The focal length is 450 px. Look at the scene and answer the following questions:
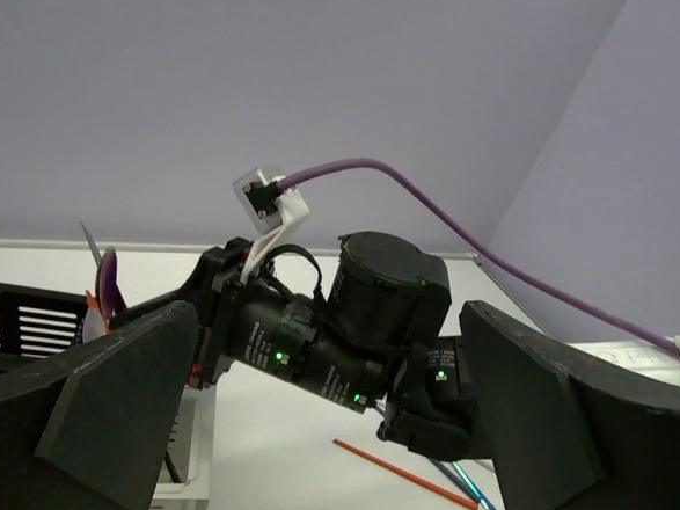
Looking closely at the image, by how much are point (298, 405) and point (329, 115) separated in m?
0.468

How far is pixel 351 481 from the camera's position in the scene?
51.0cm

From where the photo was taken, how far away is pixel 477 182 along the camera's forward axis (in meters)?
0.993

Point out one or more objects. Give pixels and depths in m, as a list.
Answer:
- orange stick (406, 473): 0.538 m
- white caddy (191, 461): 0.336 m

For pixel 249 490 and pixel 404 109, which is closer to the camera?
pixel 249 490

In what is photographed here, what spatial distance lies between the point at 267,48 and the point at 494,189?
60.6 cm

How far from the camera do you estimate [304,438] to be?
0.537 m

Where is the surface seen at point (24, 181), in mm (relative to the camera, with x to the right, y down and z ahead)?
(-455, -106, 653)

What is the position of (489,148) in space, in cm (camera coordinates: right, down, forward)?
(31.2, -22.1, 94.4)

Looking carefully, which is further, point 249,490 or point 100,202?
point 100,202

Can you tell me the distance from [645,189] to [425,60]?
1.515ft

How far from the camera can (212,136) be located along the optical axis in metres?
0.714

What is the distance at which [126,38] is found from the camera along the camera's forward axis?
589mm

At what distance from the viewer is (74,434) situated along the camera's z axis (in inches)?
3.23

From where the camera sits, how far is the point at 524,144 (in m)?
0.973

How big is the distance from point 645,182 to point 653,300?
0.701 ft

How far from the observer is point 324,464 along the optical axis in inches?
20.39

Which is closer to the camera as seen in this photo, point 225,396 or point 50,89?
point 225,396
